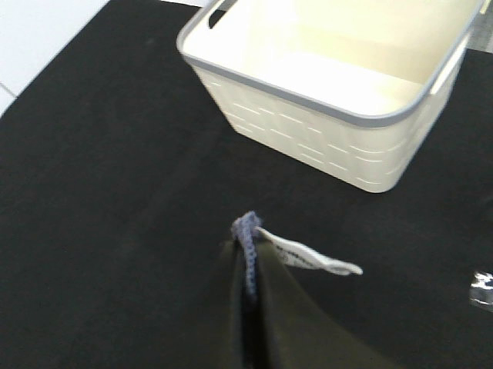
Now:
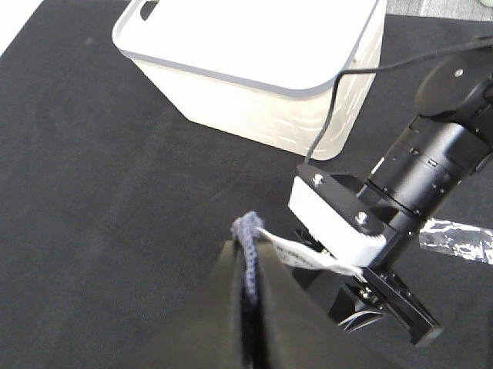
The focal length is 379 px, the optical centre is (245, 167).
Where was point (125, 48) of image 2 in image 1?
[188, 55]
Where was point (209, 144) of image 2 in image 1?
[254, 159]
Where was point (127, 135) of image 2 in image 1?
[173, 139]
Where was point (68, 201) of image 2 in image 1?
[106, 197]
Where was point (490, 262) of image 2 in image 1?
out of view
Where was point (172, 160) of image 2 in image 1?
[215, 170]
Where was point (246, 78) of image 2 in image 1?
[308, 99]
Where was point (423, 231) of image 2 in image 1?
[476, 286]
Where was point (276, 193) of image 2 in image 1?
[318, 220]
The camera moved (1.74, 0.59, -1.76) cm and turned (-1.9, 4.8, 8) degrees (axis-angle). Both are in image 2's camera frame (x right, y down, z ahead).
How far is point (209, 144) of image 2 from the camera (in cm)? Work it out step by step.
In image 1: (254, 159)
Lens distortion: small
Corrected for the turn = (254, 159) rotated by (1.9, -4.8, -8) degrees = (220, 147)
Disparity in x = 220 - 209 = 11 px
Pixels from centre = 220 - 245 = -25 px
Depth = (focal length × move right - pixels from centre × move ahead) / disparity = (379 × 1.74 - (-25) × (-1.76)) / 11 = (659.46 - 44) / 11 = 615.46 / 11 = 56.0 cm
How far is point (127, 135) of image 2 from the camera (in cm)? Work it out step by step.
In image 1: (173, 139)
Lens distortion: small
Corrected for the turn = (173, 139) rotated by (1.9, -4.8, -8) degrees = (135, 138)
Disparity in x = 135 - 127 = 8 px, too small to triangulate
Depth ≈ 60.2 cm
